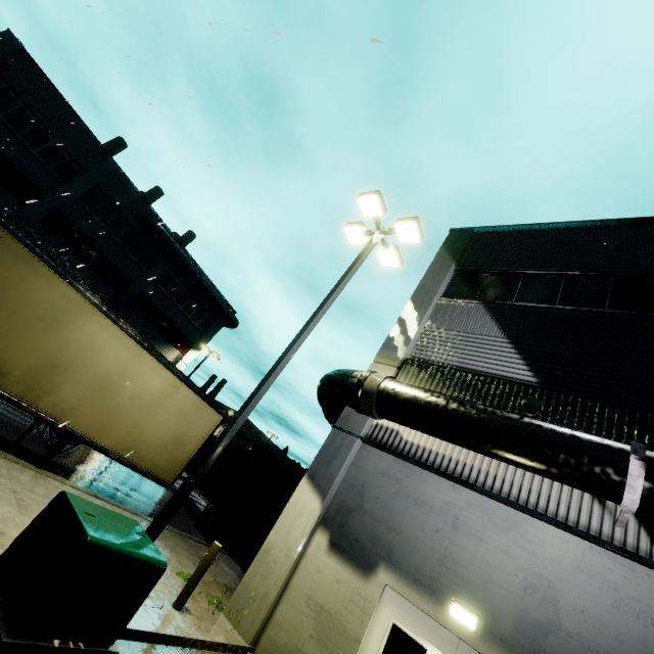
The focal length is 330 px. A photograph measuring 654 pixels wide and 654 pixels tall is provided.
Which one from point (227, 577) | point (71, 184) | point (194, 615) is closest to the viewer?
point (194, 615)

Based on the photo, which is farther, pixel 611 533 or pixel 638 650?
pixel 611 533

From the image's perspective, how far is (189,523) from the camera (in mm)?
14406

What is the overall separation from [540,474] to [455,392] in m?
3.11

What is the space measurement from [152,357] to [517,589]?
9.91 m

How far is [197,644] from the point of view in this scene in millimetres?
5762

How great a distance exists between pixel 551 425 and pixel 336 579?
552cm

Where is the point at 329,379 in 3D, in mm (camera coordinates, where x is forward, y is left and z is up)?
(9383, -73, -1510)

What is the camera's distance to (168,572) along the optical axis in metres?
7.45

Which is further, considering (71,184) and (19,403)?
(71,184)

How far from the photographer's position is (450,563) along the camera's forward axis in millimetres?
6547

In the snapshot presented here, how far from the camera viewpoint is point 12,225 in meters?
6.89

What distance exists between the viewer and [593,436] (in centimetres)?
576

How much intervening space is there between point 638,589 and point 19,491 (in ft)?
36.6

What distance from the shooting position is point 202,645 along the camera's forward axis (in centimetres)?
585

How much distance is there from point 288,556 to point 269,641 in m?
1.49

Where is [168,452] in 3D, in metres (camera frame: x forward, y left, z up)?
(10.10, 4.91, -3.87)

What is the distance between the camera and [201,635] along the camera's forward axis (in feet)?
19.5

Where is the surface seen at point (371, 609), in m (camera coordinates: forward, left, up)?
(6.55, -0.89, -5.66)

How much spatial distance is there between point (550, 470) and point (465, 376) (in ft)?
11.9

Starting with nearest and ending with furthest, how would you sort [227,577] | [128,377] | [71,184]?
[128,377] < [227,577] < [71,184]

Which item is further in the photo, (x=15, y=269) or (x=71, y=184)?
(x=71, y=184)

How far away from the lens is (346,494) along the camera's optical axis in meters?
8.34
